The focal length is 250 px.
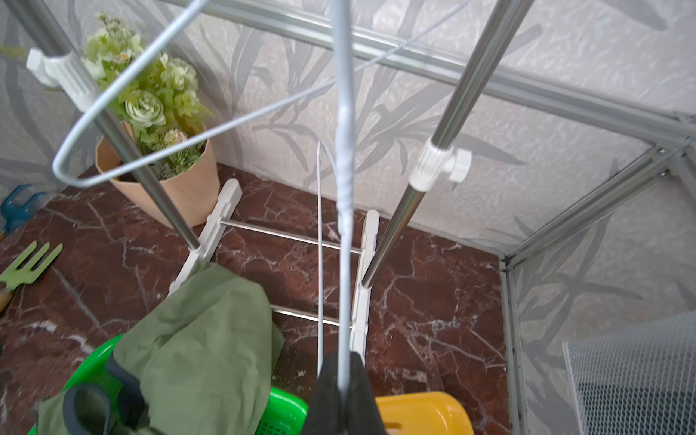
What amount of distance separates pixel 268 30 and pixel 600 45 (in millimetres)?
484

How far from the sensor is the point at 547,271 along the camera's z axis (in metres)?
0.60

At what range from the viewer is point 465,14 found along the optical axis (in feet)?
1.20

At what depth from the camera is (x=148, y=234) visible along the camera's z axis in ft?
1.89

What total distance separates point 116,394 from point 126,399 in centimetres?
2.4

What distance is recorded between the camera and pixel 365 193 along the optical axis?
69.7cm

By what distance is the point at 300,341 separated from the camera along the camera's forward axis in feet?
1.66

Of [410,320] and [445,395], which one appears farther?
[410,320]

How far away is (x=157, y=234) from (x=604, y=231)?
94.6 centimetres

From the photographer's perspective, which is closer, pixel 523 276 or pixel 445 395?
pixel 445 395

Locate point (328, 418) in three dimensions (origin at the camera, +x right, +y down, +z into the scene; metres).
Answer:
(-0.005, 0.047, 0.063)

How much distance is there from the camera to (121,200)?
61.2cm

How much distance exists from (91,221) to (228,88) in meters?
0.44

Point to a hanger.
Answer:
[344,167]

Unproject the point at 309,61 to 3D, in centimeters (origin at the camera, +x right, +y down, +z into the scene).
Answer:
(-7.4, -27.4, 47.4)

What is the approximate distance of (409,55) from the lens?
39.3 centimetres

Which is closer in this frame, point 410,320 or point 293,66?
point 293,66

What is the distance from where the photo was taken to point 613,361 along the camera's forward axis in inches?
12.64
